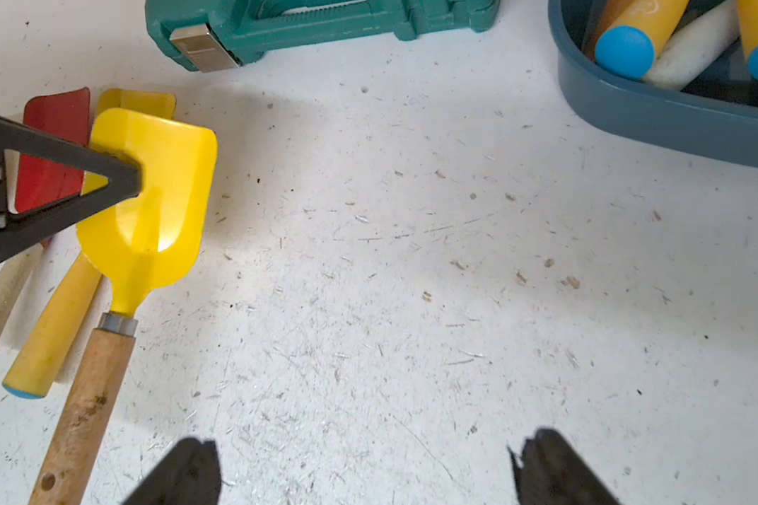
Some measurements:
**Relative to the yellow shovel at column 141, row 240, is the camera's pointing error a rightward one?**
Yes

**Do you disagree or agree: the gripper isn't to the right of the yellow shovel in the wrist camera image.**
Disagree

